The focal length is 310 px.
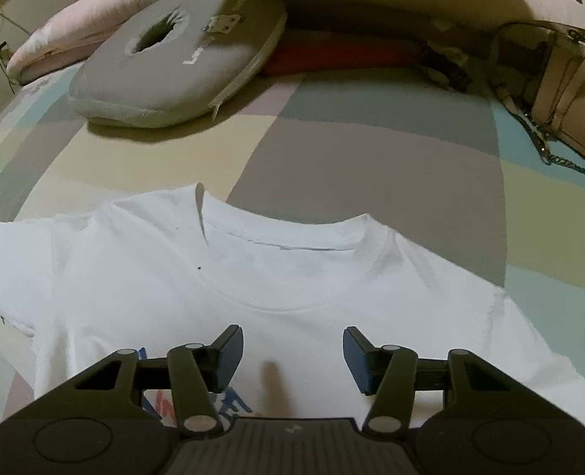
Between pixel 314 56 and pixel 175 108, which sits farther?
pixel 314 56

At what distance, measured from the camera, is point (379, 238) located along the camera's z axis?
0.215 m

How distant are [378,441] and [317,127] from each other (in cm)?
29.2

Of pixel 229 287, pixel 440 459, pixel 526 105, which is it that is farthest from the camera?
pixel 526 105

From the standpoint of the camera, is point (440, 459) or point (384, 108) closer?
point (440, 459)

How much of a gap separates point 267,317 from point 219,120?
0.235 m

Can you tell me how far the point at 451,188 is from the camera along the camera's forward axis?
9.57 inches

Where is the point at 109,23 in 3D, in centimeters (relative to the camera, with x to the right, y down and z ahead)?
(-41.2, -50.1, 49.8)

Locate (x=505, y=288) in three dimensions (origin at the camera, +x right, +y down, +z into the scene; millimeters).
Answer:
(159, 35, 193)

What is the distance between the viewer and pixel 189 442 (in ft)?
0.158

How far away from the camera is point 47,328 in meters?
0.228

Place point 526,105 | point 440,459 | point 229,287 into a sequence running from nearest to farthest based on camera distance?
point 440,459 < point 229,287 < point 526,105

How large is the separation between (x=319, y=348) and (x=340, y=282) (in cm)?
4.7

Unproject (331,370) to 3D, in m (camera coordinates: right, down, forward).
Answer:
(0.024, 0.082, 0.181)

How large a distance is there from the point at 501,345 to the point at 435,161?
0.169 m

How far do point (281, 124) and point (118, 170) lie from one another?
0.644ft

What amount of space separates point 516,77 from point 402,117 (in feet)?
0.747

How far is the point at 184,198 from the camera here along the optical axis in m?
0.263

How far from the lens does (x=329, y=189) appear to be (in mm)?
257

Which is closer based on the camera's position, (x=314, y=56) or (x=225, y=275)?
(x=225, y=275)

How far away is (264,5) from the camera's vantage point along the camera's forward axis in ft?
1.105

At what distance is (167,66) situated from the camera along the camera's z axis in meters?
0.305

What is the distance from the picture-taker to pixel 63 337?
0.724ft
